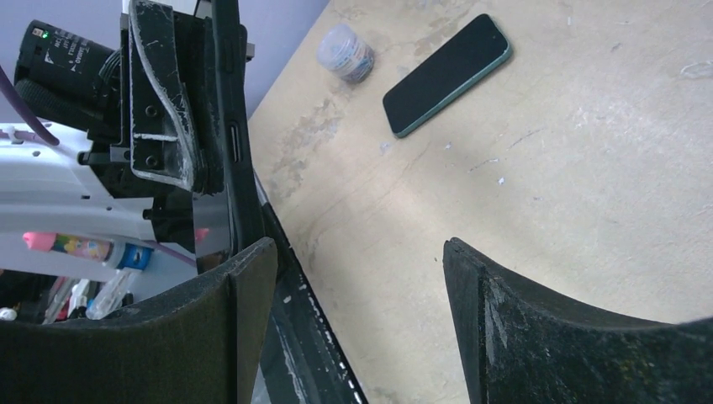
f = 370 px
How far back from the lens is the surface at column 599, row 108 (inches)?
Approx. 11.1 in.
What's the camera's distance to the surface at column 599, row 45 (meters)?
Approx. 0.297 m.
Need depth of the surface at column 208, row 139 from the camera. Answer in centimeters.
Approx. 18.3 cm.
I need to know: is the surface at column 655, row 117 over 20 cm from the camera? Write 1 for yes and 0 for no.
1
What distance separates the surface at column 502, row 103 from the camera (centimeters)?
Approx. 34.1 cm.
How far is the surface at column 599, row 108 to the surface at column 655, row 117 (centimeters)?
Approx. 3.7 cm.
